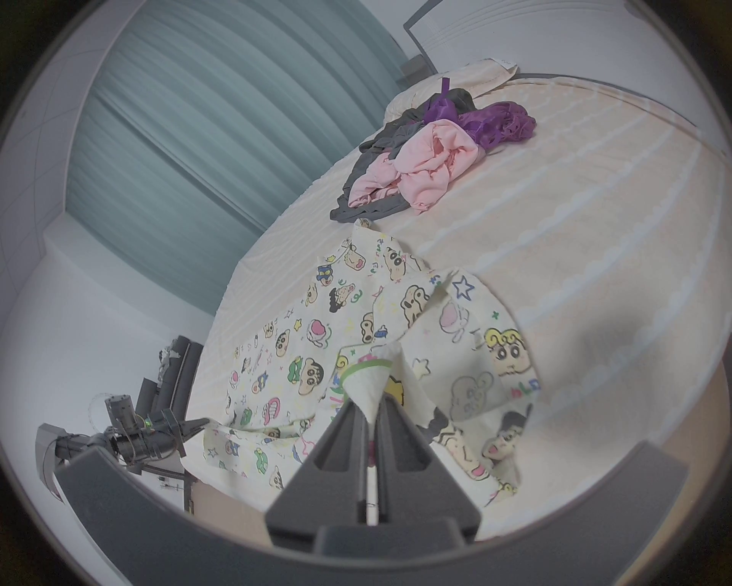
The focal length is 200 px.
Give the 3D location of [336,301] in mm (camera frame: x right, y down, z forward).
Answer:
(-48, 14, 322)

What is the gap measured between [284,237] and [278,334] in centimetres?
57.0

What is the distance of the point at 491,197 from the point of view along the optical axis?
0.237 metres

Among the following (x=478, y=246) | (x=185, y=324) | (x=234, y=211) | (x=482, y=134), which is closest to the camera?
(x=478, y=246)

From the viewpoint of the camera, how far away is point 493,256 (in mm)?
198

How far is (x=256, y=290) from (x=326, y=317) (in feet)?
1.669

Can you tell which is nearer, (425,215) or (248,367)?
(425,215)

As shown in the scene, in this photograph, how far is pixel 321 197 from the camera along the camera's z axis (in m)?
0.788

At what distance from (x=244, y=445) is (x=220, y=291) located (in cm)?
231.1

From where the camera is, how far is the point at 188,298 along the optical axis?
1988 mm

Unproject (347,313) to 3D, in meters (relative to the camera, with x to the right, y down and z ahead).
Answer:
(-0.026, 0.030, 0.289)

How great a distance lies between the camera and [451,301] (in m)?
0.202

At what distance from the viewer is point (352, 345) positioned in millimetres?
259

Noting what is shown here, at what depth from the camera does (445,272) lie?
208 mm

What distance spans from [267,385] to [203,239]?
75.98 inches

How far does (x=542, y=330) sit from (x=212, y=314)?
10.063ft

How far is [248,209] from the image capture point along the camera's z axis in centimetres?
144.3

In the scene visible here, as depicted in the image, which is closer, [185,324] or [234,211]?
[234,211]

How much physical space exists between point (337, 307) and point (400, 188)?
0.239 metres

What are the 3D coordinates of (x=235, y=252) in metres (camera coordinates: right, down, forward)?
(-1.269, -0.398, 1.695)

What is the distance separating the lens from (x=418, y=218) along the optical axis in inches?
12.38

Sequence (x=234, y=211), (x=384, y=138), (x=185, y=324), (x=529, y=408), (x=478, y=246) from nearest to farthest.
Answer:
(x=529, y=408) → (x=478, y=246) → (x=384, y=138) → (x=234, y=211) → (x=185, y=324)
